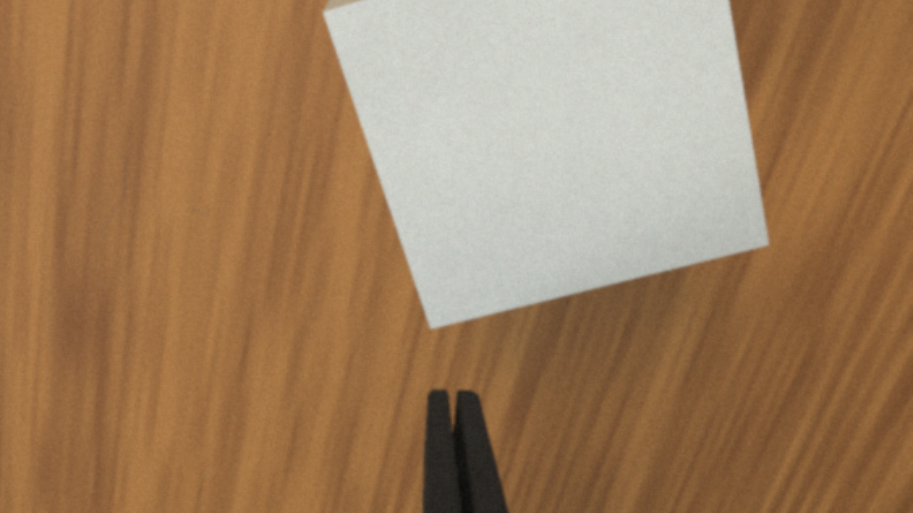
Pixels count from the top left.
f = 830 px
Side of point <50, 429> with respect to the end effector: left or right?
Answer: Left.
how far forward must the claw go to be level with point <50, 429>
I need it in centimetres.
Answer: Point <50, 429>: 5 centimetres.
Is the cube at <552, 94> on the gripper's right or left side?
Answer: Right.
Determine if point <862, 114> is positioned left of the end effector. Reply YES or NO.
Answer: NO.
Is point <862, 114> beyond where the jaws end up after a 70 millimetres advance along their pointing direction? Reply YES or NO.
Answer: NO.
